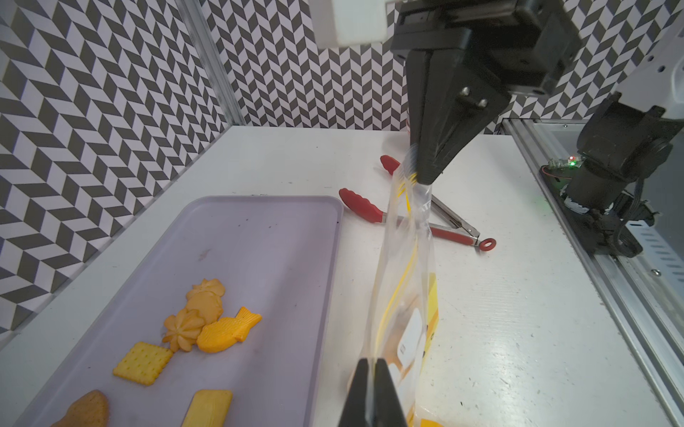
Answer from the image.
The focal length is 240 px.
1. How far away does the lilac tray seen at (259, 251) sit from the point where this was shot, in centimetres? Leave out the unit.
35.2
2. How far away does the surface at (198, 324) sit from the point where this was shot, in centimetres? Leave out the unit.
27.3
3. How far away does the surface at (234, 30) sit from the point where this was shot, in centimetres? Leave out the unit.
57.2
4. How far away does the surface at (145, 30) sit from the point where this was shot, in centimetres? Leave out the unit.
45.8
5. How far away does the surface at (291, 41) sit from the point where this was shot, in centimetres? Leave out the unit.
57.4
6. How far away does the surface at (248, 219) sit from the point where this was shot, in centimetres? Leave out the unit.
40.0
